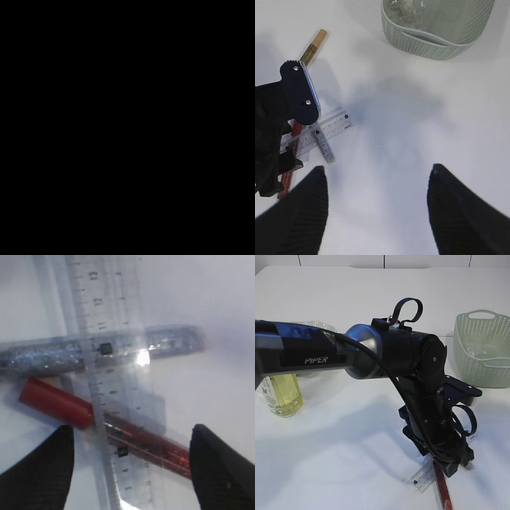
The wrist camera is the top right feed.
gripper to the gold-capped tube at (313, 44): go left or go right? Left, I think.
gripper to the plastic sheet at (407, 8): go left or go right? Right, I think.
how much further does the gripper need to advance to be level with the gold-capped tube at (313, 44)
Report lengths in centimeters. 34.2cm ahead.
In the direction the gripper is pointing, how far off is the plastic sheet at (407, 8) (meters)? Approximately 0.359m.
